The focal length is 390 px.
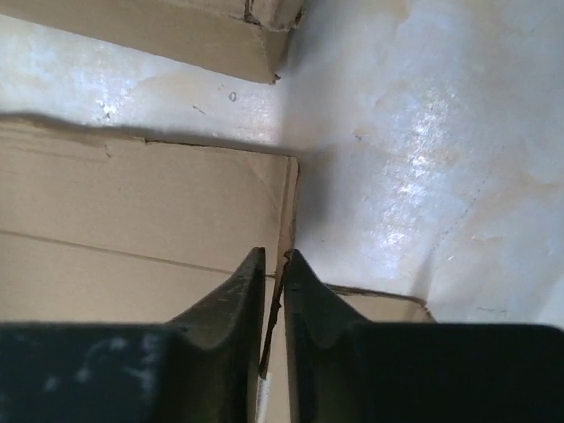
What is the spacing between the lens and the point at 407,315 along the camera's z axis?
0.587 ft

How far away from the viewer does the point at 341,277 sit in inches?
6.89

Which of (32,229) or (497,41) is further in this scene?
(32,229)

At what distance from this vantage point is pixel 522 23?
123 mm

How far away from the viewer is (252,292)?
0.100m

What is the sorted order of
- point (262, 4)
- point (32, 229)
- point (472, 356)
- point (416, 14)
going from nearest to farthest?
point (472, 356) → point (262, 4) → point (416, 14) → point (32, 229)

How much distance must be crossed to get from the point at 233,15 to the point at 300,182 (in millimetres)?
86

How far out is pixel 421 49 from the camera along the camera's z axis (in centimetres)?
13.0

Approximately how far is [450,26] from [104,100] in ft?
0.418

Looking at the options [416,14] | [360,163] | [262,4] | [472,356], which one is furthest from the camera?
[360,163]

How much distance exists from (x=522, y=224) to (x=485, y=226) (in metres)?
0.014

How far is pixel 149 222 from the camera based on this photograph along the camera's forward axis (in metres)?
0.172

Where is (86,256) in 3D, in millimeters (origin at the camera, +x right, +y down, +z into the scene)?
(-93, 21, 184)

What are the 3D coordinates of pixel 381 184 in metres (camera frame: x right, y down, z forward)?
(0.039, -0.011, 0.153)

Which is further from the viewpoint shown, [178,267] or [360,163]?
[178,267]

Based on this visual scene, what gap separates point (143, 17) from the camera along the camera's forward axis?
9.1 centimetres

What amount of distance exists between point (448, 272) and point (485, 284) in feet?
0.056

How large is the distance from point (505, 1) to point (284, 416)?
216mm

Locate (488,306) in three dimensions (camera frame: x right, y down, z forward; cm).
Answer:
(9.1, 4.2, 17.3)

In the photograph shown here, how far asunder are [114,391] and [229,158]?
0.427 feet

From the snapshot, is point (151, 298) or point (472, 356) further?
point (151, 298)

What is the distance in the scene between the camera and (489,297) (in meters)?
0.171

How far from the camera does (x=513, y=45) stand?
0.126 meters
